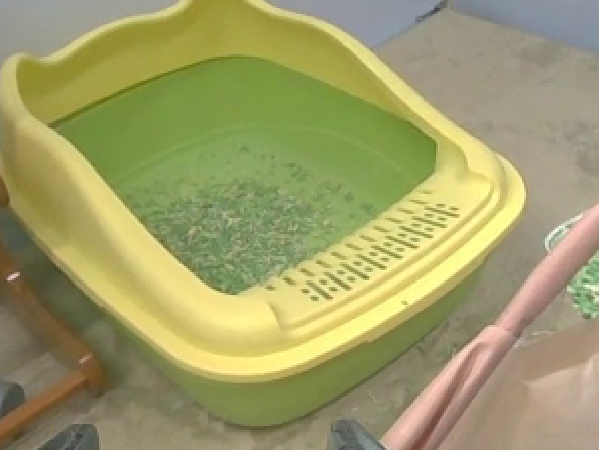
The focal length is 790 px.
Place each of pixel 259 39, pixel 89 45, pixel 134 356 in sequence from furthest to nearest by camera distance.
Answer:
1. pixel 259 39
2. pixel 89 45
3. pixel 134 356

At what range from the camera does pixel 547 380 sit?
0.20 meters

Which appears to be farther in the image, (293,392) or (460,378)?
(293,392)

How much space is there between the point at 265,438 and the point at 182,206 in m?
0.26

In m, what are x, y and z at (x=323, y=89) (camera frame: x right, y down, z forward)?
(0.019, -0.110, 0.665)

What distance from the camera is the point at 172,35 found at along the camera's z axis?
2.208ft

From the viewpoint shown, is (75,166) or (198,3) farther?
(198,3)

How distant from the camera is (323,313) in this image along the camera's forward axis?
436mm

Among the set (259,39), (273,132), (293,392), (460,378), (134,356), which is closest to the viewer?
(460,378)

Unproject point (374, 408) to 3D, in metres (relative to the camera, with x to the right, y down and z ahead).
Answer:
(0.048, 0.118, 0.501)

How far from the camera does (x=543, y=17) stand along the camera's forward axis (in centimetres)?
89.6

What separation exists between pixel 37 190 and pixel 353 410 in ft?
0.85

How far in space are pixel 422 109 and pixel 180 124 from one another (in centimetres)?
25.5

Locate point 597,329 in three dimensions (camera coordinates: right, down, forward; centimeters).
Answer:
(7.6, 2.7, 20.3)

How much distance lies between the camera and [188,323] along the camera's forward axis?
0.43m

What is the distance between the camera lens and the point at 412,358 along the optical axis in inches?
20.90

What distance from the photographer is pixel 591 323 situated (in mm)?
202

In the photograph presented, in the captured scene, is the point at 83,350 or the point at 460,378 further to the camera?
the point at 83,350

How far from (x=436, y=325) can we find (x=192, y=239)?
21.4cm

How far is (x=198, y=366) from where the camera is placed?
422 millimetres

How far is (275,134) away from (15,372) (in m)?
0.32

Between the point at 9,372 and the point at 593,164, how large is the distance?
503 mm

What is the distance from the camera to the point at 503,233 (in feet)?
1.63
